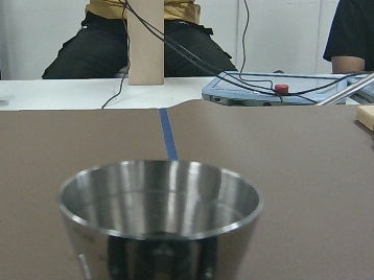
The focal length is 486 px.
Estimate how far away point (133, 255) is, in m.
0.180
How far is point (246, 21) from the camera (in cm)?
251.5
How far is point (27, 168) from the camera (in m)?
0.482
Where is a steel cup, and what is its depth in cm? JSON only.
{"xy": [158, 247], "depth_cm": 17.6}
